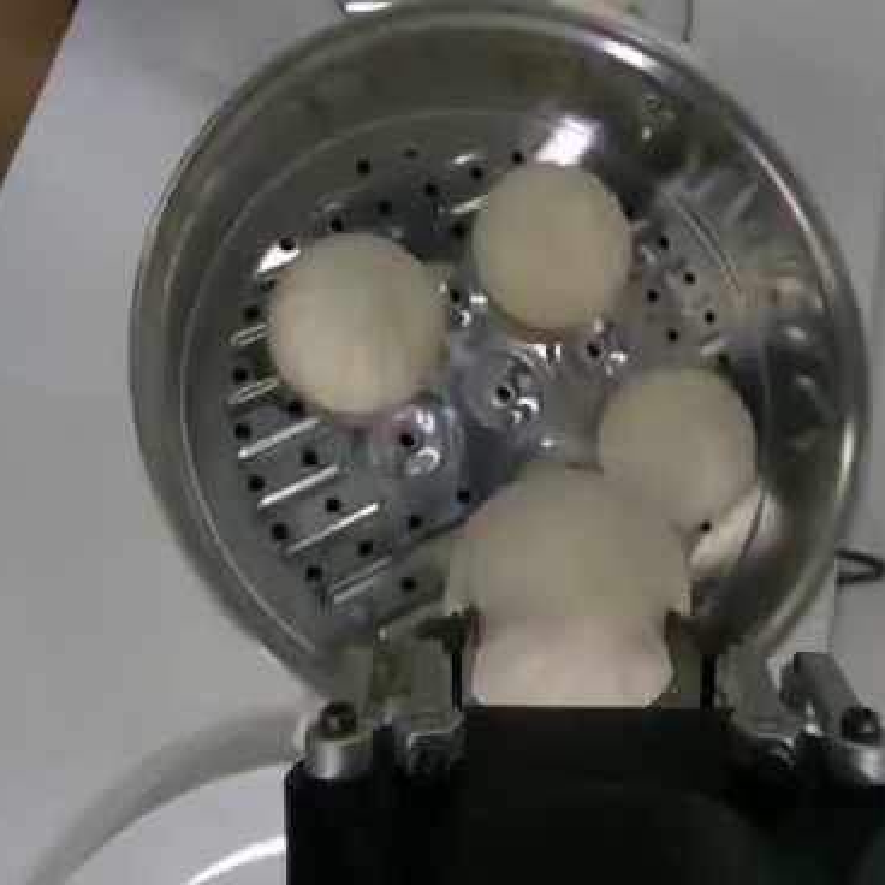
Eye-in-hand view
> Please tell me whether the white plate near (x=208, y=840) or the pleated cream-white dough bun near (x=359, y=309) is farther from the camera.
the white plate
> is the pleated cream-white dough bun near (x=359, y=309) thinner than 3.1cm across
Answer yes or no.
no
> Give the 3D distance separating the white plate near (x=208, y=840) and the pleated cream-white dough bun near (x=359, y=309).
0.307m
